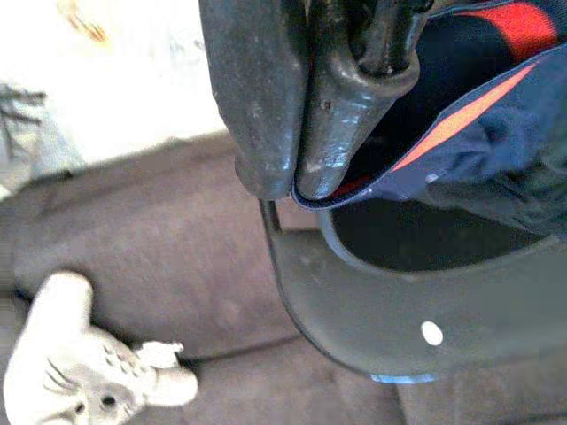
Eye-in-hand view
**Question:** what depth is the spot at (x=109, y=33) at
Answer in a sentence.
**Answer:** The camera sees the spot at (x=109, y=33) at a depth of 72.8 centimeters.

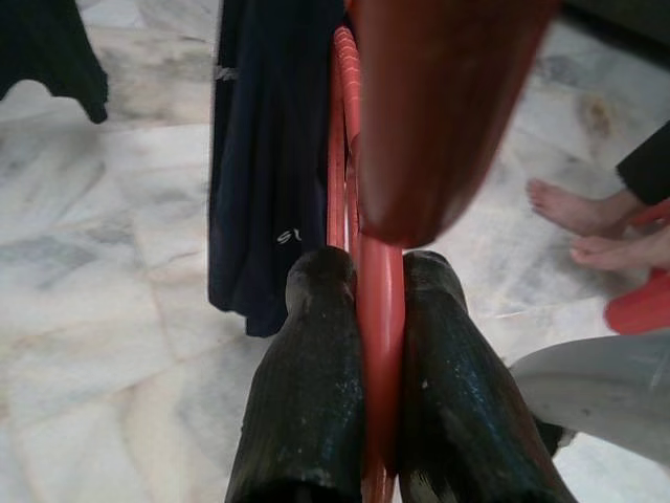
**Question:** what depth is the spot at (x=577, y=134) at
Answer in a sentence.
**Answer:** The camera sees the spot at (x=577, y=134) at a depth of 111.5 centimeters.

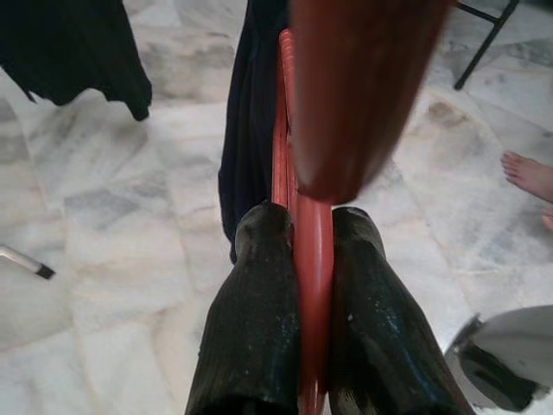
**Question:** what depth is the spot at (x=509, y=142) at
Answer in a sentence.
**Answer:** The camera sees the spot at (x=509, y=142) at a depth of 97.1 centimeters.

